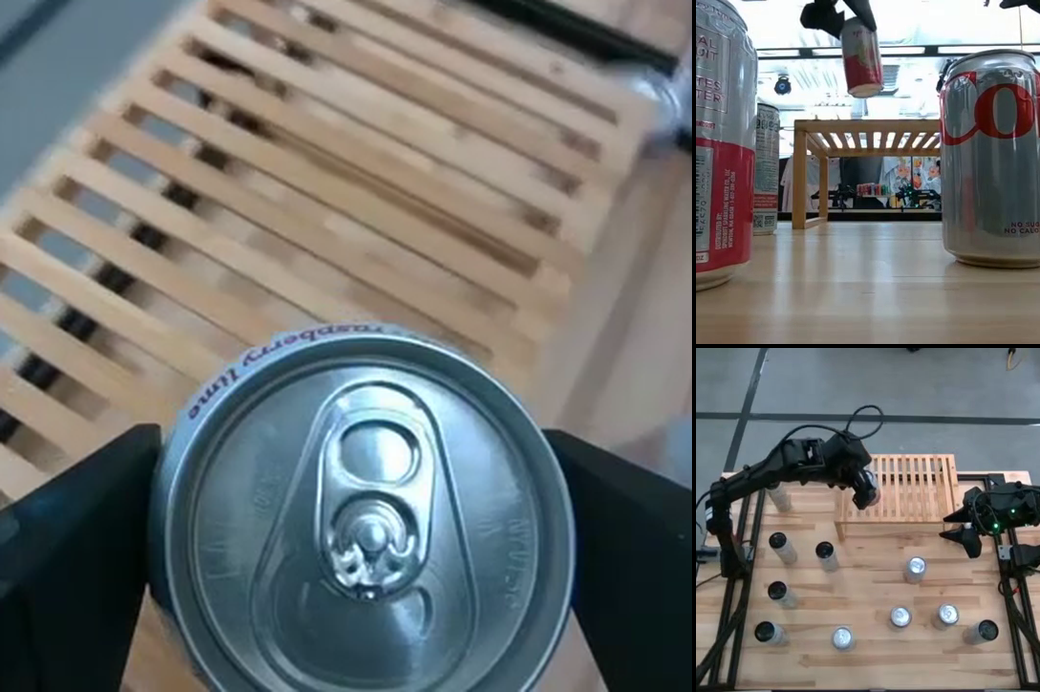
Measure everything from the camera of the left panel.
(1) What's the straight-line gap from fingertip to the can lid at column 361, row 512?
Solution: about 24 millimeters
